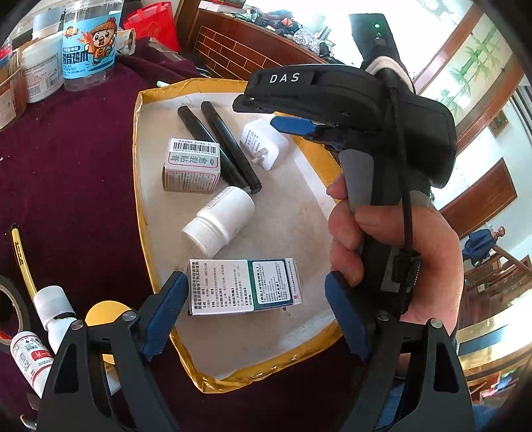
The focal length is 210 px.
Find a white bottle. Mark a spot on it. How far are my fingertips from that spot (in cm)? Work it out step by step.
Where the fingertips would meet: pixel (255, 271), depth ≈ 13.1 cm
White bottle: pixel (216, 224), depth ≈ 14.3 cm
Forward = object depth − fingertip depth = 14.3 − 13.1 = 1.2 cm
Right of the fingertips ≈ -2.7 cm
Down from the fingertips ≈ -3.0 cm
Total distance = √(forward² + right² + down²) = √(1.2² + (-2.7)² + (-3.0)²) = 4.2 cm
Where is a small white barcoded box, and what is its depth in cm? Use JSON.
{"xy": [191, 168], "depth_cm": 15.3}
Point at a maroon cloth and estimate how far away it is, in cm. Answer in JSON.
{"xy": [82, 239], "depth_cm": 12.2}
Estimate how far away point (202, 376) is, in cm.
8.9
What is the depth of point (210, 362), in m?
0.120
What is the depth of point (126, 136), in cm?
18.5
